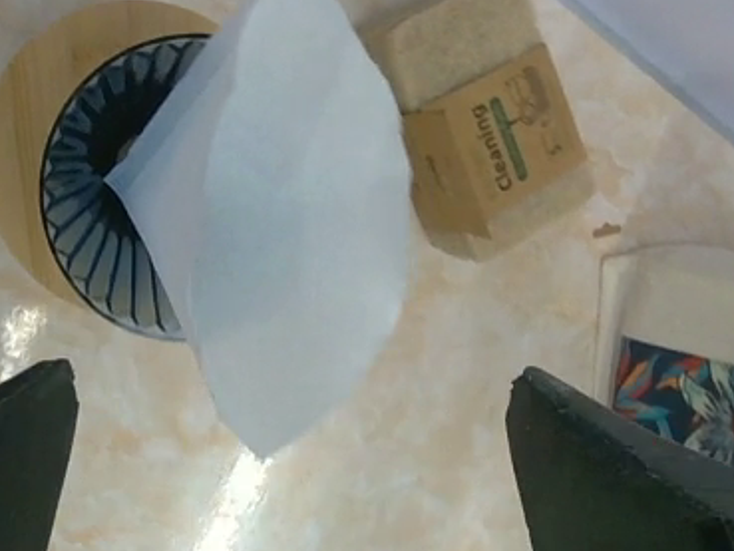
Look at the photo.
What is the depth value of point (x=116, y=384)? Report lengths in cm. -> around 42.7 centimeters
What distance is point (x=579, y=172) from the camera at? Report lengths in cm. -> around 49.8 centimeters
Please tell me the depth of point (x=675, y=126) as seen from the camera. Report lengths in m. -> around 0.602 meters
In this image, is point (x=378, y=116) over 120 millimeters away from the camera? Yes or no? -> yes
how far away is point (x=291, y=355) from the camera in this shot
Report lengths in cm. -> around 23.0 centimeters
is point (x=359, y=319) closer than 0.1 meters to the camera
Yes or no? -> no
